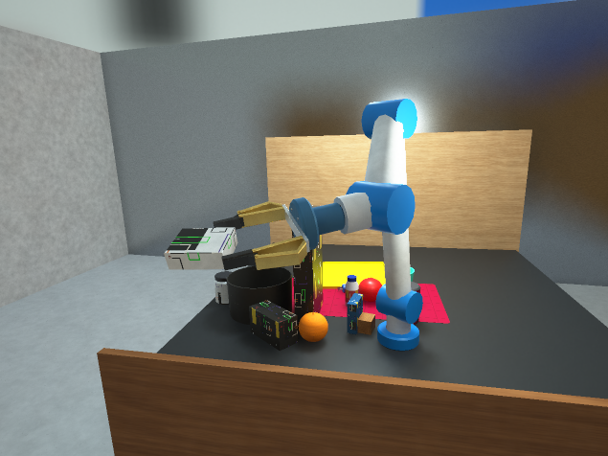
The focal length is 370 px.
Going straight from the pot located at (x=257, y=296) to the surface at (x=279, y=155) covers 957 millimeters.
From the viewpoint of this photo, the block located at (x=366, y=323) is 1002 millimeters away.
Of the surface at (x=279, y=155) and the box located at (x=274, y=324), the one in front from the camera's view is the box located at (x=274, y=324).
